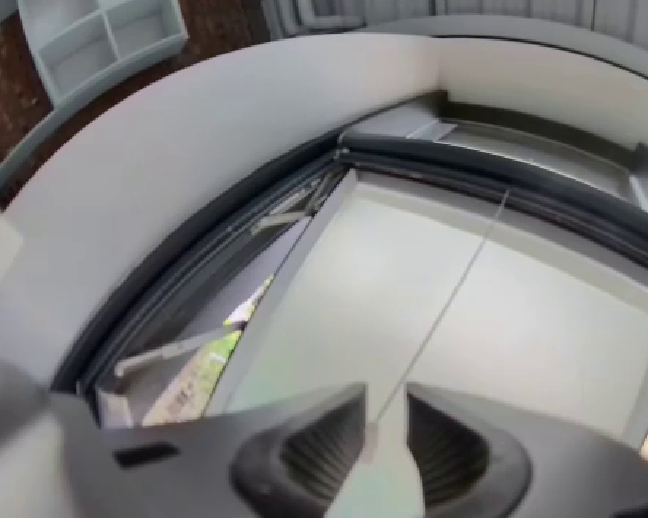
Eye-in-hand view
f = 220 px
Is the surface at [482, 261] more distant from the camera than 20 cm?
yes
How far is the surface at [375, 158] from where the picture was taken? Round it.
roughly 47 cm
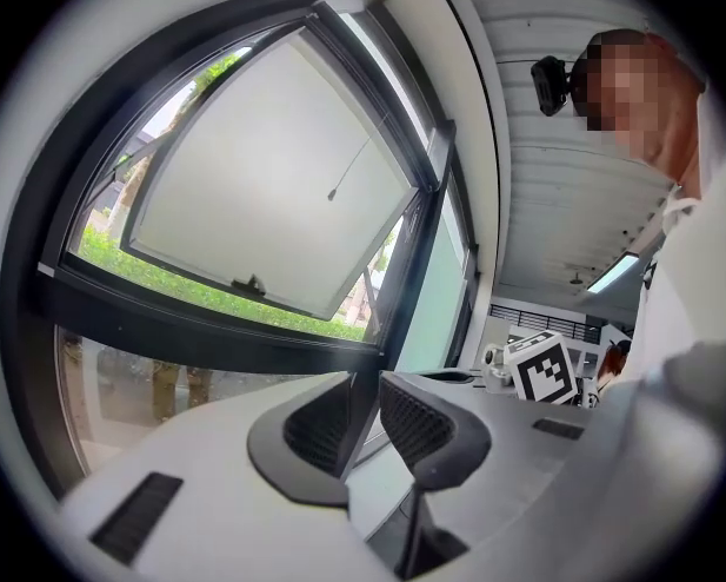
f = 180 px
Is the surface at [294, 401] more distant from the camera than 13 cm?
no
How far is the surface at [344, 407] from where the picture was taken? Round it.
roughly 9 cm
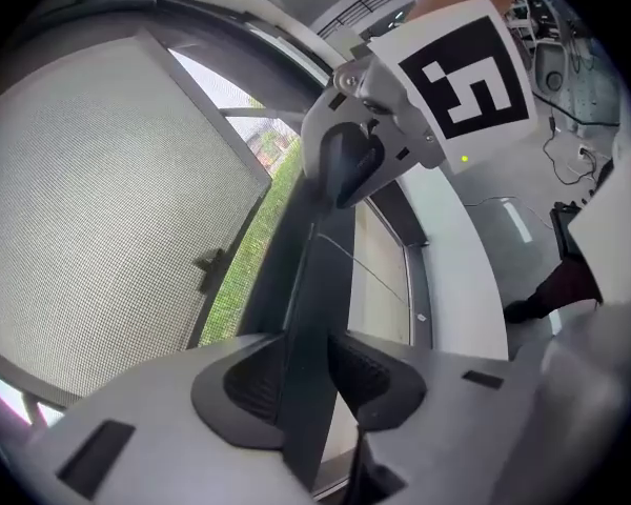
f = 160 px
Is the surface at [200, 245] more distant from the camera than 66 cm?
no
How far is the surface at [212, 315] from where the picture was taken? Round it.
roughly 31 cm
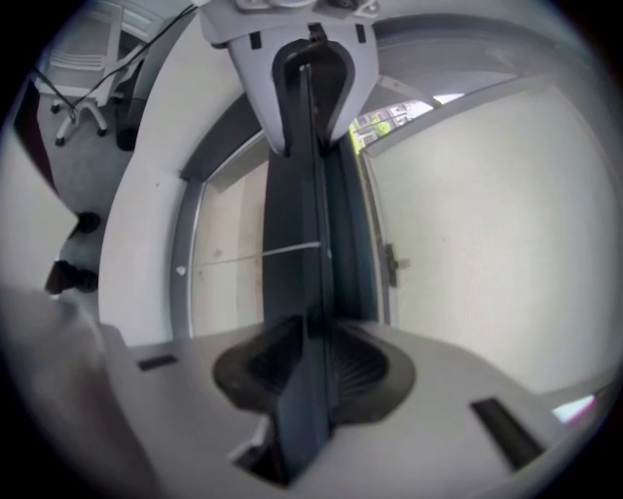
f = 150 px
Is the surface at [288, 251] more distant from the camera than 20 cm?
no
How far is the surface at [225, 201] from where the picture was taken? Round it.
roughly 67 cm
